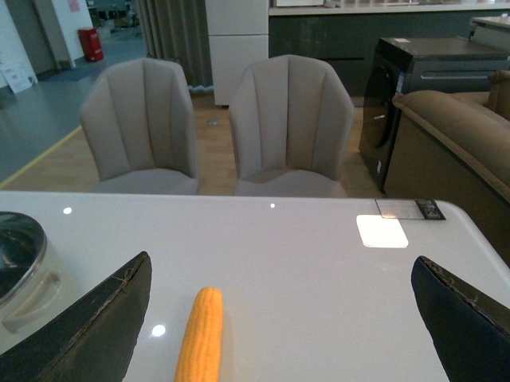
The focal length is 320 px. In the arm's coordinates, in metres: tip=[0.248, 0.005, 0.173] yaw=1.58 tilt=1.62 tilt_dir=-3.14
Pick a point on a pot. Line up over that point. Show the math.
Pot: at (37, 290)
Where the gripper would land: below the picture
Error right in the picture ≈ -0.272 m
Error up in the picture ≈ 0.204 m
Picture right, in the arm's axes = (cos(yaw), sin(yaw)) = (cos(1.58), sin(1.58)) = (-0.009, 1.000)
Picture up, in the arm's axes = (-sin(yaw), cos(yaw)) = (-1.000, -0.009)
Move = error right · picture right + error up · picture up = -0.272 · (-0.009, 1.000) + 0.204 · (-1.000, -0.009) = (-0.202, -0.274) m
New position = tip + move = (0.248, 0.005) + (-0.202, -0.274) = (0.046, -0.269) m
Length of the move = √((-0.202)² + (-0.274)²) = 0.340 m
Lined up to begin with (within 0.02 m)? 0.340 ≥ 0.02, so no
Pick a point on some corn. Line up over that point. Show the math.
Corn: at (201, 348)
Where the gripper would land: below the picture
Error right in the picture ≈ -0.078 m
Error up in the picture ≈ 0.171 m
Picture right, in the arm's axes = (cos(yaw), sin(yaw)) = (cos(1.58), sin(1.58)) = (-0.009, 1.000)
Picture up, in the arm's axes = (-sin(yaw), cos(yaw)) = (-1.000, -0.009)
Move = error right · picture right + error up · picture up = -0.078 · (-0.009, 1.000) + 0.171 · (-1.000, -0.009) = (-0.170, -0.080) m
New position = tip + move = (0.248, 0.005) + (-0.170, -0.080) = (0.078, -0.075) m
Length of the move = √((-0.170)² + (-0.080)²) = 0.188 m
Lined up to begin with (within 0.02 m)? 0.188 ≥ 0.02, so no
